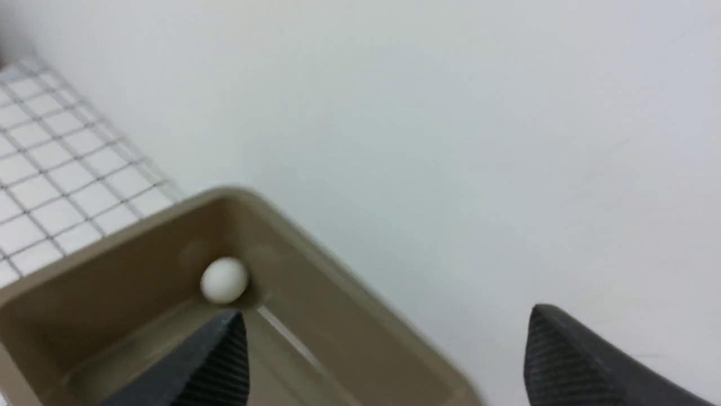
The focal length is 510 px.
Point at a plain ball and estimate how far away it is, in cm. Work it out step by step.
Position in the image: (223, 281)
Endpoints: (206, 298), (242, 263)
Size in the image = √((242 − 206)² + (298 − 263)²) = 50 px
True size ≈ 4.7 cm
Distance = focal length × true size / size in the image = 510 × 4.7 / 50 = 47.9 cm
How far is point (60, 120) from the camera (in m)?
0.667
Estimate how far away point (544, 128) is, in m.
0.262
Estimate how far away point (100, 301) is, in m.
0.435
